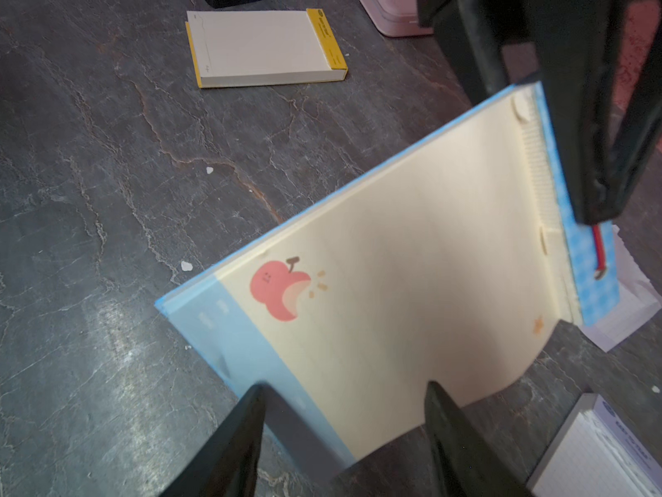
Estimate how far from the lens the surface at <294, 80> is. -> Maybe 28.7 centimetres.
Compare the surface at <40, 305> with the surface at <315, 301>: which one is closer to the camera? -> The surface at <315, 301> is closest.
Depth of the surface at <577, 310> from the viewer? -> Its depth is about 10.5 centimetres.
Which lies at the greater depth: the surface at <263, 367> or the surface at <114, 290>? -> The surface at <114, 290> is farther.
